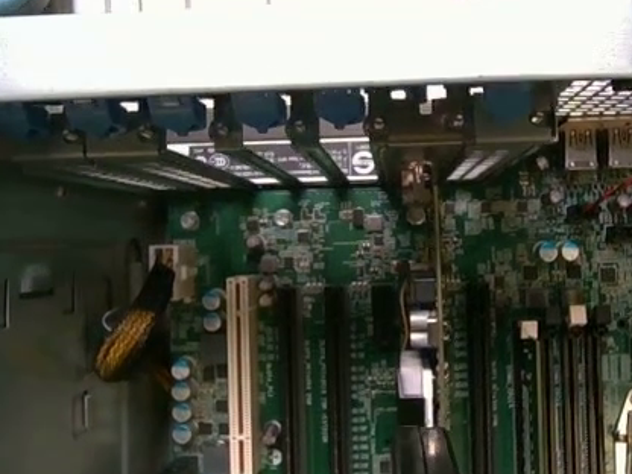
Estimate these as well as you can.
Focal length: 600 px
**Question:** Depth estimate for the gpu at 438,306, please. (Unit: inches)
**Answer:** Around 7.4 inches.

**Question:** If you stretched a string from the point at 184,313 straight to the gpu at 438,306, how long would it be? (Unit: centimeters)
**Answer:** approx 13.0 centimeters

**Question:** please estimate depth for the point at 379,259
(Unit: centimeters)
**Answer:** Close to 26.3 centimeters.

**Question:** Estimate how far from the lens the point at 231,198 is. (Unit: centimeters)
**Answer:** I'd say 27.1 centimeters.

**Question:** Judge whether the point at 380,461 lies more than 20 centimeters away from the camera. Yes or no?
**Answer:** yes

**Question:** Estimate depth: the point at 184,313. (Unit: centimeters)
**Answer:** 27.3 centimeters from the camera.

